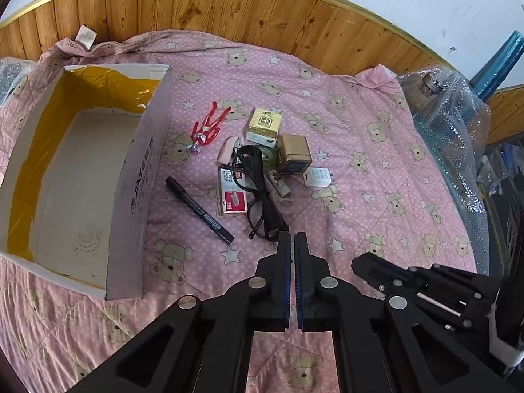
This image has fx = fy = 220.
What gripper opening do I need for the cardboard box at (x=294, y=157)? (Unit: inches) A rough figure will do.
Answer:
Roughly 2in
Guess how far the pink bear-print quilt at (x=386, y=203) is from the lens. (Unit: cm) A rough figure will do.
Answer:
Roughly 44cm
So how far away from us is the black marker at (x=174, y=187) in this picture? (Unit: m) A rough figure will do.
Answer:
Roughly 0.30m
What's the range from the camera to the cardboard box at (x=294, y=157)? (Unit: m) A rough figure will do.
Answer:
Roughly 0.36m
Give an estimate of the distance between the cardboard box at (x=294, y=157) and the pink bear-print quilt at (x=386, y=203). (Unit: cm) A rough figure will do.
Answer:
Roughly 23cm
